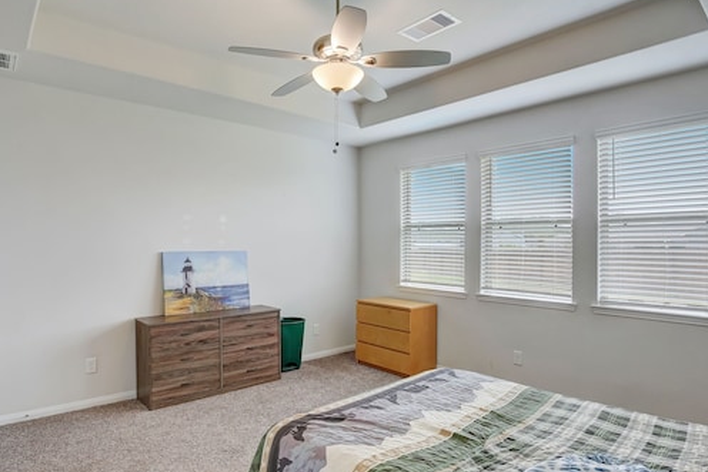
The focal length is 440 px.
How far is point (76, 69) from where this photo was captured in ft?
10.1

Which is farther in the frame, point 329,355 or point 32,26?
point 329,355

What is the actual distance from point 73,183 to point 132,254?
0.77 meters

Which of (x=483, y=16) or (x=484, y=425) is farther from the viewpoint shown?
(x=483, y=16)

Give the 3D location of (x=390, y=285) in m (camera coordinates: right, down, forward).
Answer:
(0.43, 0.62, 5.49)

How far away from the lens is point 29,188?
3295 mm

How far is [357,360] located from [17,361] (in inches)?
129

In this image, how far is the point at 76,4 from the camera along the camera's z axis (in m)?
2.77

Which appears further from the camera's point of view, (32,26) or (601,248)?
(601,248)

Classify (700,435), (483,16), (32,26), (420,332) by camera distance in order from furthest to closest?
1. (420,332)
2. (483,16)
3. (32,26)
4. (700,435)

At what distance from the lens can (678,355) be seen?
135 inches

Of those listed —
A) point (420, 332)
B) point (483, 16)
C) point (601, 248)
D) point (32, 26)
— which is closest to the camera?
point (32, 26)

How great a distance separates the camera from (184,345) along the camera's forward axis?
372 centimetres

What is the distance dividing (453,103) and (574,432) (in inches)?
114

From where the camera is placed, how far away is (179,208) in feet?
13.6

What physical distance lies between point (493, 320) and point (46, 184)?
4.20 m

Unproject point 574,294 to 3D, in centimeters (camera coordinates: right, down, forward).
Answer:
(188, 51, 395)

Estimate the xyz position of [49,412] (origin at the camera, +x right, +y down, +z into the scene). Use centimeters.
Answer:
(-246, 143, 335)

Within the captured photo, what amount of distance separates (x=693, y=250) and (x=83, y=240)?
476cm

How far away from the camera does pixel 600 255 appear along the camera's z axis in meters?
3.84

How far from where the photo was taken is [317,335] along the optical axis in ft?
17.4

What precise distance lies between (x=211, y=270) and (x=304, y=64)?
85.1 inches

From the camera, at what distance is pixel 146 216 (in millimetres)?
3930
